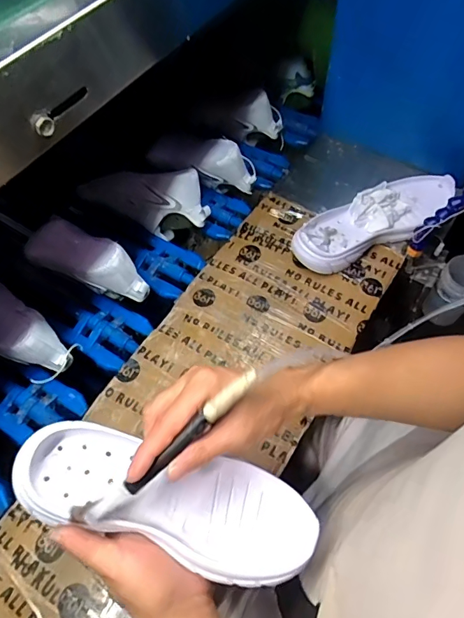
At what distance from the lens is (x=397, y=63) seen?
77.8cm

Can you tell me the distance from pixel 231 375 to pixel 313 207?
44.7cm

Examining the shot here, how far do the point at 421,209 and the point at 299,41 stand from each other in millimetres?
398

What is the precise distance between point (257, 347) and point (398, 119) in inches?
25.74

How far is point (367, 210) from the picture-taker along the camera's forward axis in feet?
2.20

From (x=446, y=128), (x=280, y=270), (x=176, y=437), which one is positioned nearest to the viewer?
(x=176, y=437)

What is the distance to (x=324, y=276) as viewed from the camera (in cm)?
64.5

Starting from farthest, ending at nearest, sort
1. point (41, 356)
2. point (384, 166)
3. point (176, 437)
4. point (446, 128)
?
point (446, 128), point (384, 166), point (41, 356), point (176, 437)

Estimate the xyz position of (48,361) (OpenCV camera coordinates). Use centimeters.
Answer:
(-25.0, 7.1, 60.2)

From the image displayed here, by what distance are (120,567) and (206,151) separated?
621mm

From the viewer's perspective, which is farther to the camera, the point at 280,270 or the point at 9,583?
the point at 280,270

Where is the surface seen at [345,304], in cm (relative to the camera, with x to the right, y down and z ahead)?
(16.4, -0.8, 62.5)

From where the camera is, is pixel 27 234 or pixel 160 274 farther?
pixel 27 234

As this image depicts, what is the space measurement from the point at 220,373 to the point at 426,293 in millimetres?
519

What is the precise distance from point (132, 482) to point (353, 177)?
63.7 cm

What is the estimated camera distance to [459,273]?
0.72 metres

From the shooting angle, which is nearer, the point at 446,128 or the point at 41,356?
the point at 41,356

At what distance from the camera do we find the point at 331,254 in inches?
24.76

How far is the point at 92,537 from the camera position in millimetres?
360

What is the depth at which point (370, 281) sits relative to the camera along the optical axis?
0.64 metres

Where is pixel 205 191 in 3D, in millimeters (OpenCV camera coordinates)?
(-50, -224, 809)

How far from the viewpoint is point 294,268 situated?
0.66m

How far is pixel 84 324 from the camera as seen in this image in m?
0.68
